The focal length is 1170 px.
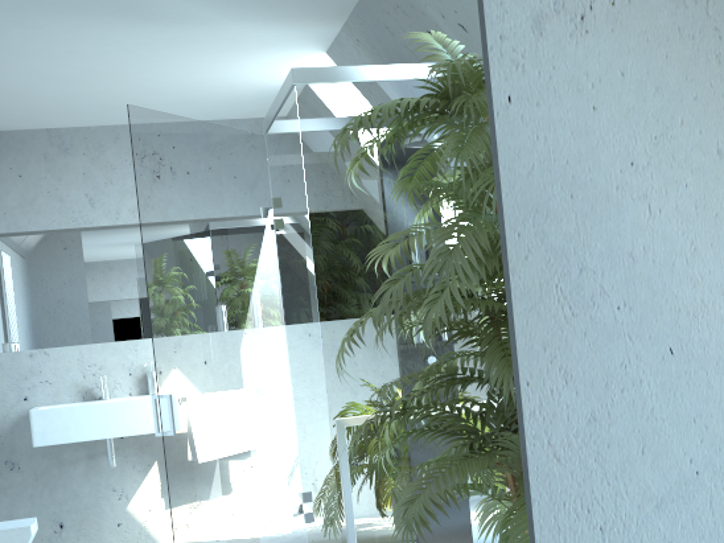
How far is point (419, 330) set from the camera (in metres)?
1.99

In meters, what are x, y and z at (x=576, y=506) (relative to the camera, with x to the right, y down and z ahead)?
(0.37, 0.41, 2.00)

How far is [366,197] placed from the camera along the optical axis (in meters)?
1.99

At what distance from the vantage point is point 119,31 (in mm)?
1932

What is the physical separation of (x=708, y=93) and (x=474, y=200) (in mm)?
480

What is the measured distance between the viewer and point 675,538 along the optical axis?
6.68 feet

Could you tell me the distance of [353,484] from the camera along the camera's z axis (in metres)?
1.95

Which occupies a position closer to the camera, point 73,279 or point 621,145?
point 73,279

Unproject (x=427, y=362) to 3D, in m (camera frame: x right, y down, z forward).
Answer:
(0.11, 0.16, 1.99)

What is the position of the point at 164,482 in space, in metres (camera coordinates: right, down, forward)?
(-0.32, 0.34, 1.90)

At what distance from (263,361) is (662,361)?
705mm

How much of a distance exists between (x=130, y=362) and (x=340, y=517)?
427 mm

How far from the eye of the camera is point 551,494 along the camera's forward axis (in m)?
2.00

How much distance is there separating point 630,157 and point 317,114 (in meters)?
0.56

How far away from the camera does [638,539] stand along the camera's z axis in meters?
2.02

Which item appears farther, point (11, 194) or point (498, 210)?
point (498, 210)

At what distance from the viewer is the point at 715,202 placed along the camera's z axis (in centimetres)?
209

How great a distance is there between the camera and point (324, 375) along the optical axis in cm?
196

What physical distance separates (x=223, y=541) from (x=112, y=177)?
61cm

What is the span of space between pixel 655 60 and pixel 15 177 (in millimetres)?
1104

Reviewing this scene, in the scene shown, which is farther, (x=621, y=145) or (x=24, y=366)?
(x=621, y=145)
